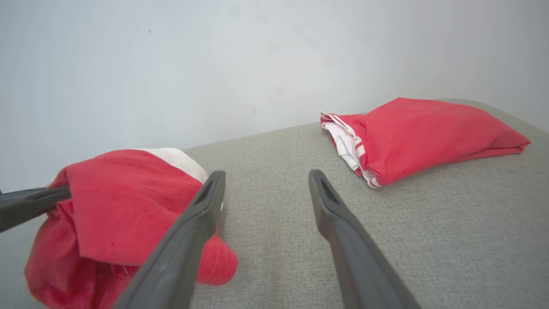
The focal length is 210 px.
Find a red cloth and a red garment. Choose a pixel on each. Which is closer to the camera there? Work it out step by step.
Red cloth: at (105, 226), depth ≈ 11.6 cm
Red garment: at (416, 134), depth ≈ 23.9 cm
Compare the depths: 11.6 < 23.9
Closer: red cloth
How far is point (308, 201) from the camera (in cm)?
23.1
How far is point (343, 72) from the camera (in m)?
0.500
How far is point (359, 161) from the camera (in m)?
0.232
